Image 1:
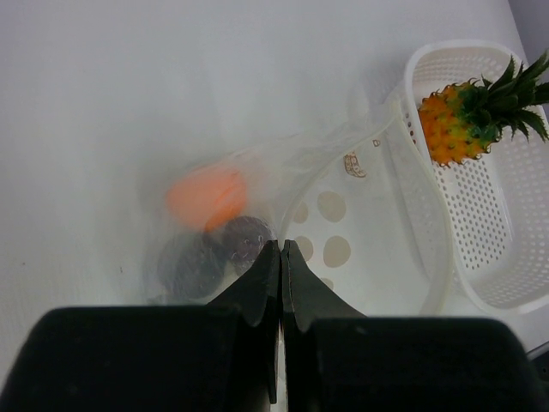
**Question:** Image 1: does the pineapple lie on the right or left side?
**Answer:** right

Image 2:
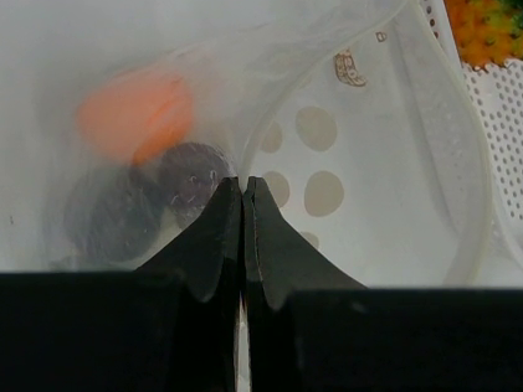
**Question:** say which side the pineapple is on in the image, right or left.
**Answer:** right

